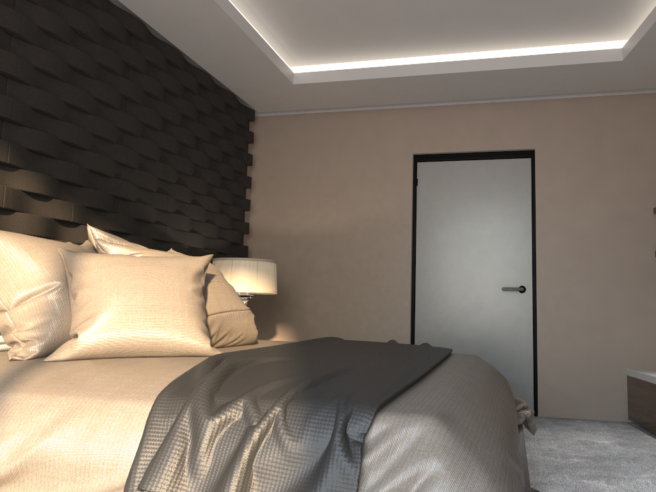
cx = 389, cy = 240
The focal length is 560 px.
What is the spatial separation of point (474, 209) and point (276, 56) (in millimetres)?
1937

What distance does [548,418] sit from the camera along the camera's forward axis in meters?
4.21

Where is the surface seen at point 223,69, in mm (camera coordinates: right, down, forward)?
(-1212, -1248, 4116)

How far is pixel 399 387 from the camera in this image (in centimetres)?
142

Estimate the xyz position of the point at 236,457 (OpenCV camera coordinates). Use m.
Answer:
(-0.33, 0.47, 1.21)

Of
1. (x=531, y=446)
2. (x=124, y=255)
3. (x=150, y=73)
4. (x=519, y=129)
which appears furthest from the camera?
(x=519, y=129)

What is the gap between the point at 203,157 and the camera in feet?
13.5

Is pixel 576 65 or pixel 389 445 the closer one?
pixel 389 445

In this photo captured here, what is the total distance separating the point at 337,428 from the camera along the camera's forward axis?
1209 millimetres

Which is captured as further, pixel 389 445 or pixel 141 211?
pixel 141 211

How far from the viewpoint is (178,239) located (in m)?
3.85

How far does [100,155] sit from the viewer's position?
3.06 metres

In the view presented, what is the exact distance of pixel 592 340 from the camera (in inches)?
168

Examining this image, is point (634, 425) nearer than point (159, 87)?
No

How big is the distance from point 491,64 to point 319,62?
1329mm

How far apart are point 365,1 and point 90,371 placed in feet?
9.02

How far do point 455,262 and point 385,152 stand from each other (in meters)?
1.11

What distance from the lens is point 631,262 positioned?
14.0 ft

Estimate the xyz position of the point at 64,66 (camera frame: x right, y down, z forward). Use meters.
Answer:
(-1.63, -0.87, 2.83)

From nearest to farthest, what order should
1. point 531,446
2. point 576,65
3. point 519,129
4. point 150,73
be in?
point 531,446 → point 150,73 → point 576,65 → point 519,129

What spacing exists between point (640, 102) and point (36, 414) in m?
4.39

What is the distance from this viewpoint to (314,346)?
225 cm

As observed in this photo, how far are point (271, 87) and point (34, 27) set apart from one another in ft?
6.36
